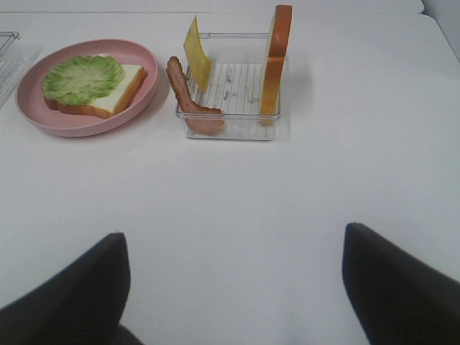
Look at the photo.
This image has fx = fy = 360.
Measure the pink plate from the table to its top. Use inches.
I'd say 1.2 in.
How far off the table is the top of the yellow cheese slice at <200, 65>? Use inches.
Its top is 3.0 in up.
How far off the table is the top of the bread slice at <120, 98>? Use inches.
It reaches 1.0 in.
